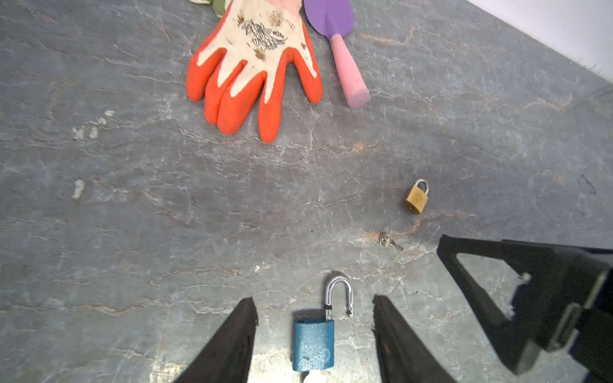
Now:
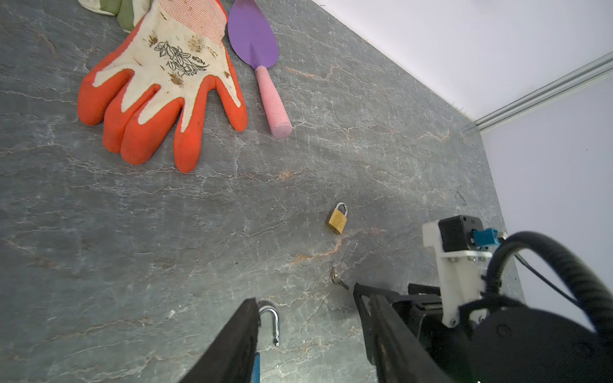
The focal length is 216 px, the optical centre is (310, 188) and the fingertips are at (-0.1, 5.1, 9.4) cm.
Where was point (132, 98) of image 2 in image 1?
[225, 74]
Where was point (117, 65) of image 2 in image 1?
[214, 45]
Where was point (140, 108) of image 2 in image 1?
[231, 82]
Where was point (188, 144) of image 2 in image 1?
[270, 115]
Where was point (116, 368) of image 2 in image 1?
[216, 306]
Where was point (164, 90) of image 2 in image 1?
[250, 65]
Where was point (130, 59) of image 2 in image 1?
[223, 39]
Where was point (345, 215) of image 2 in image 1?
[426, 194]
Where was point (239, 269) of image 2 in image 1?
[314, 237]
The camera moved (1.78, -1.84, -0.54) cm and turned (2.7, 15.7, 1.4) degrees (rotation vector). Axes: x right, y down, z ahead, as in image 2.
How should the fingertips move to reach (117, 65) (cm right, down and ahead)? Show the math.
In image 1: (214, 45)
Lens distortion: small, but non-square pixels can throw off triangulation
Depth ≈ 19.4 cm
Right of the camera ≈ -17.4 cm
Down from the camera ≈ -10.4 cm
From the fingertips = (right, down, depth) - fingertips = (-17.4, -10.4, 19.4) - (-0.1, 5.1, 9.4) = (-17.3, -15.5, 10.0) cm
Between the fingers? no
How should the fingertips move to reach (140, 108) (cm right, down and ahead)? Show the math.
In image 1: (231, 82)
Lens distortion: small, but non-square pixels can throw off triangulation
Depth ≈ 19.4 cm
Right of the camera ≈ -15.4 cm
Down from the camera ≈ -6.8 cm
From the fingertips = (right, down, depth) - fingertips = (-15.4, -6.8, 19.4) - (-0.1, 5.1, 9.4) = (-15.3, -11.9, 10.0) cm
Between the fingers? no
